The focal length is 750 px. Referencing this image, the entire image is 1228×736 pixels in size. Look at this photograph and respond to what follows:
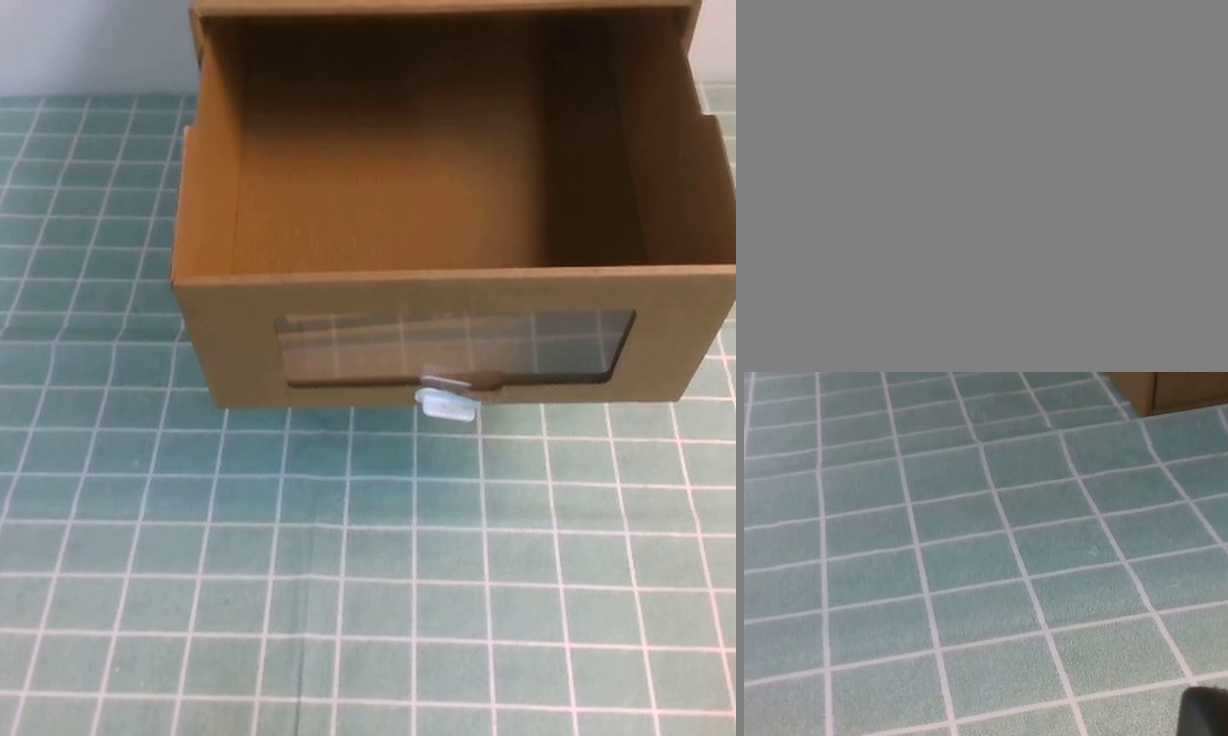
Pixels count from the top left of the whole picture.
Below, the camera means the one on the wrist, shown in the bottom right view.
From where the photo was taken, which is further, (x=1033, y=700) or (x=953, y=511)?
(x=953, y=511)

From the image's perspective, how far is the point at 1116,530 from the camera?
0.380 metres

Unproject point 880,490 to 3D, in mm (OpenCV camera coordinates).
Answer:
(-61, -37, 437)

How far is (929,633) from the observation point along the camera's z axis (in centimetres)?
33.5

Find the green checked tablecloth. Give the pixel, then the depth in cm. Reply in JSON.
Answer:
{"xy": [870, 589], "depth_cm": 36.5}

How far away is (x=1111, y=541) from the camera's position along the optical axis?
0.373 meters

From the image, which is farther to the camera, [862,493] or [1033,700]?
[862,493]

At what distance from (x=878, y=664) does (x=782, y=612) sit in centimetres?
6.5

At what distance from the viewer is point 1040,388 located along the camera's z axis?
1.689 ft

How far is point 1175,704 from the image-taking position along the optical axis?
288 millimetres

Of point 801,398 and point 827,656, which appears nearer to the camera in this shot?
point 827,656

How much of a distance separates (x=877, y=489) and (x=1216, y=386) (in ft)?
0.693

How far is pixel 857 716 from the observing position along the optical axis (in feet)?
0.984

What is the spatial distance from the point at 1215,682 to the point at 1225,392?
230 mm

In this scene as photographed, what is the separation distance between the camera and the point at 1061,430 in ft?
1.532

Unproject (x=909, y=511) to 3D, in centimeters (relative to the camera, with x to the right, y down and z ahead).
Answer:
(-4.3, -2.4, 41.6)

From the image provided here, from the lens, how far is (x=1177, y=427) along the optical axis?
0.452 meters

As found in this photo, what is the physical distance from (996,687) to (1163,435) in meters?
0.213
